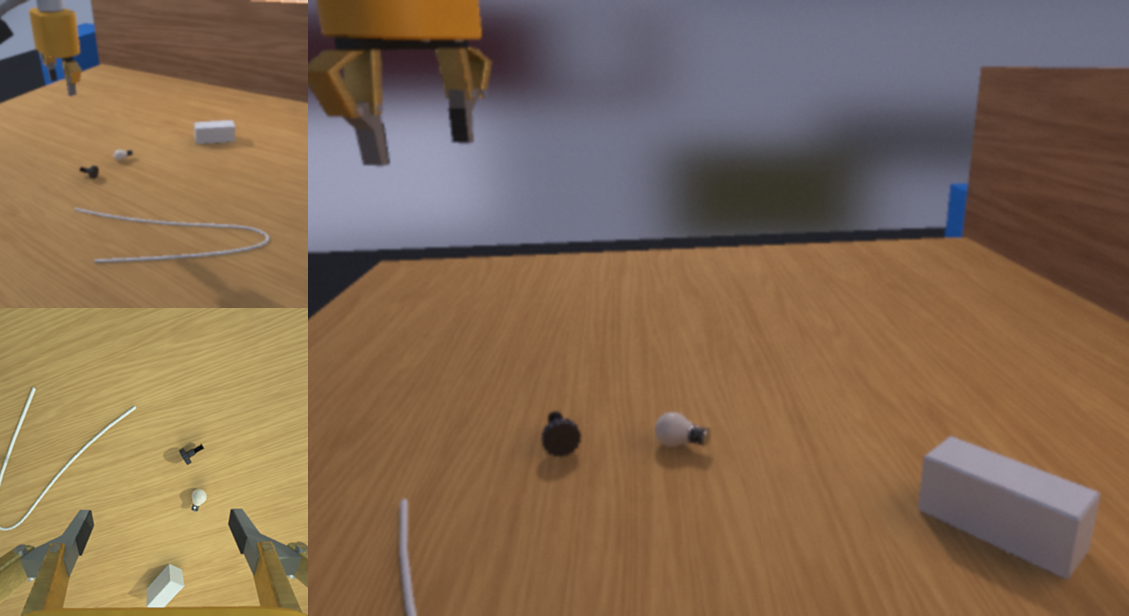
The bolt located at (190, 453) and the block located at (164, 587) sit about twenty-nine centimetres from each other.
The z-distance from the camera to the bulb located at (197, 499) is thirty-six centimetres.
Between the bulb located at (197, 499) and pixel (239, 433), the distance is thirteen centimetres.
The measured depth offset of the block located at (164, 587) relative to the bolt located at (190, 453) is nine centimetres.
